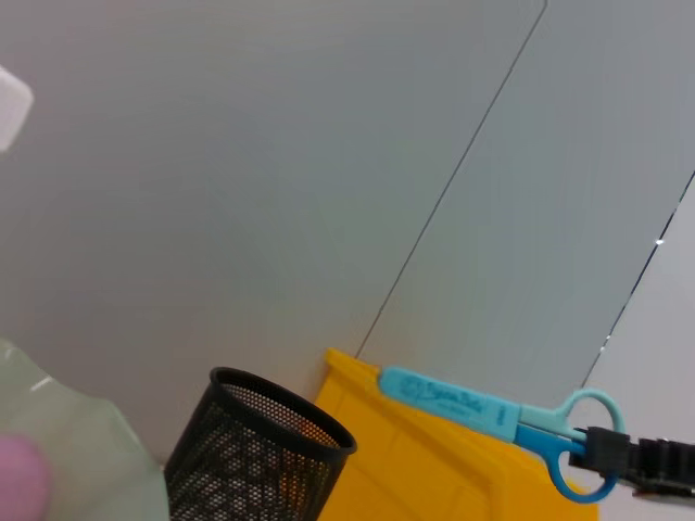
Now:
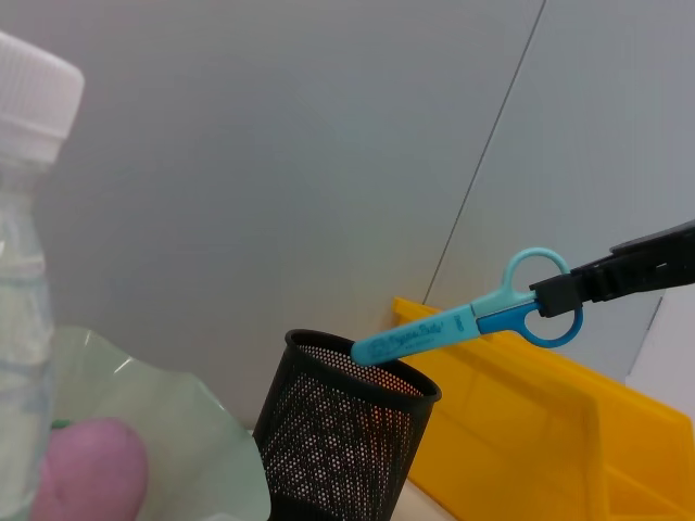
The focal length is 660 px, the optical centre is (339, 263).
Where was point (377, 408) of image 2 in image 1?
[290, 454]
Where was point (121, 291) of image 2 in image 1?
[49, 308]
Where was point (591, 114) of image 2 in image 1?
[532, 196]
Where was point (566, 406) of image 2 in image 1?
[476, 472]
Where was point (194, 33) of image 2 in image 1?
[163, 67]
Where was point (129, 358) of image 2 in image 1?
[48, 378]
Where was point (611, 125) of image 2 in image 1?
[550, 209]
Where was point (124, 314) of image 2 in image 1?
[49, 332]
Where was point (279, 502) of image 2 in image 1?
out of view
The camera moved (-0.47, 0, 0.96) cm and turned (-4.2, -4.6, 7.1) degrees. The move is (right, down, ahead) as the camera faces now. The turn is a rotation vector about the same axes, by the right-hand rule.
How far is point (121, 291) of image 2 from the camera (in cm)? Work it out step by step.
Same point in image 1: (49, 308)
Lens distortion: small
Corrected for the turn = (49, 308) rotated by (4.2, 4.6, -7.1) degrees = (116, 290)
Disparity in x = 116 - 121 = -5 px, too small to triangulate
Estimated depth ≈ 39.5 cm
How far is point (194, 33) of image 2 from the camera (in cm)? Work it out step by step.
Same point in image 1: (163, 67)
Lens distortion: small
Corrected for the turn = (163, 67) rotated by (4.2, 4.6, -7.1) degrees = (189, 38)
Disparity in x = 189 - 194 = -5 px, too small to triangulate
Estimated depth ≈ 37.5 cm
